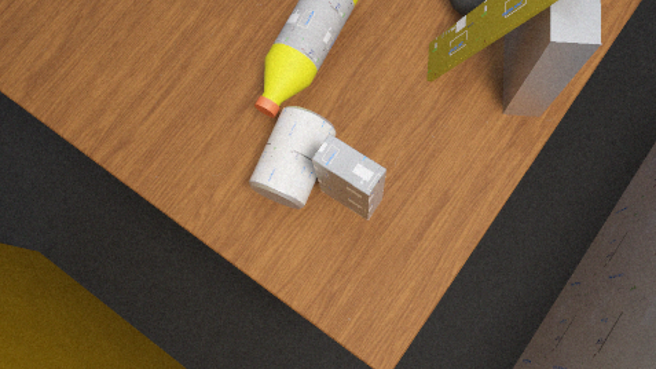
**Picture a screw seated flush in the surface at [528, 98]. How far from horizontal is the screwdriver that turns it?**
0 degrees

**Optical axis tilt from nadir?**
15 degrees

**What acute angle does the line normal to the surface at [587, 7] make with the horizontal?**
90 degrees

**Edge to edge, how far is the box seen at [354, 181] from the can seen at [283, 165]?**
0.7 centimeters

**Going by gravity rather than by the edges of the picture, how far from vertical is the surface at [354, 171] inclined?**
90 degrees

